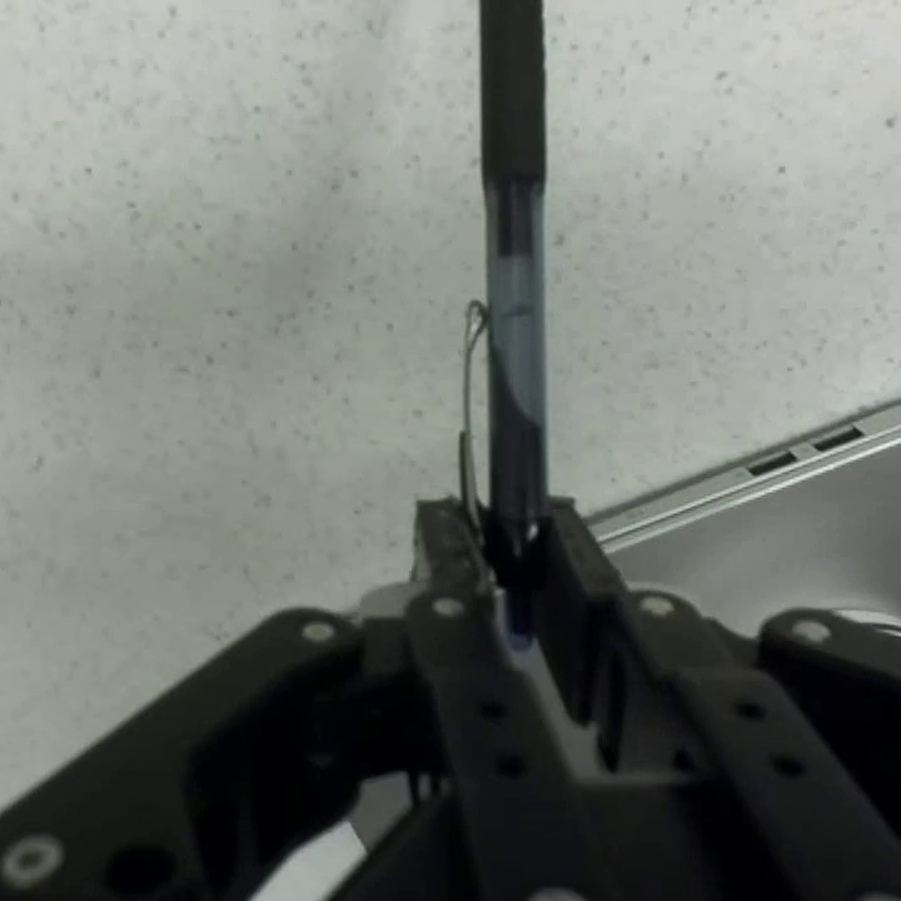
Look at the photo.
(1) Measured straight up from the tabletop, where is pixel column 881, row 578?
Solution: around 18 millimeters
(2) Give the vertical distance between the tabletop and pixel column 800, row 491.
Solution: around 18 millimeters
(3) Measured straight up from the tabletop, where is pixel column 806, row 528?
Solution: around 18 millimeters
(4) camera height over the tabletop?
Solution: around 235 millimeters
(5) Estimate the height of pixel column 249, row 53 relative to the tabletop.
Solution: around 0 millimeters
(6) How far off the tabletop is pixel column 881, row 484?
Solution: around 17 millimeters
